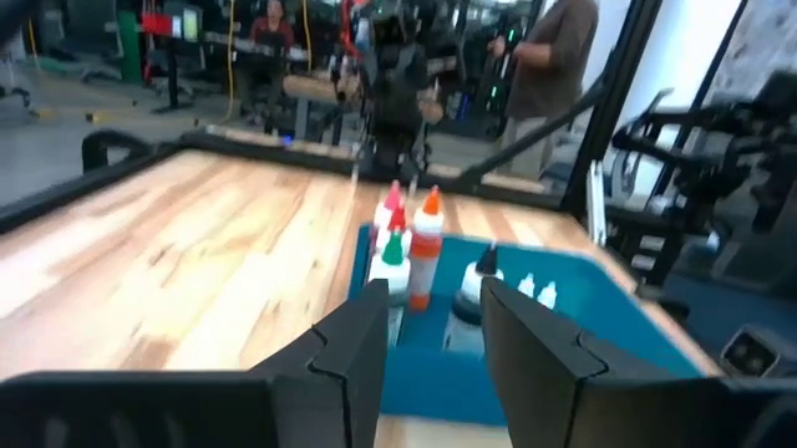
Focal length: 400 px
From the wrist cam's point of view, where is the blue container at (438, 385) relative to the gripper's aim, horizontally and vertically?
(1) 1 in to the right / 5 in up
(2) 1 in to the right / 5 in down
2
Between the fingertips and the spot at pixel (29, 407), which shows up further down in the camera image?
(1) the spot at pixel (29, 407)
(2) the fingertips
1
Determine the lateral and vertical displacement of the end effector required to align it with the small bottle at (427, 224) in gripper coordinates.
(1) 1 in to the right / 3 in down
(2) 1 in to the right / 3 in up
1
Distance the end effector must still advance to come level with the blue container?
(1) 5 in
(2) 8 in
1
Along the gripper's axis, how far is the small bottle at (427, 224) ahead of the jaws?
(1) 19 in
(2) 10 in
2
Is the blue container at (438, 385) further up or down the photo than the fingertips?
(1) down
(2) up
1
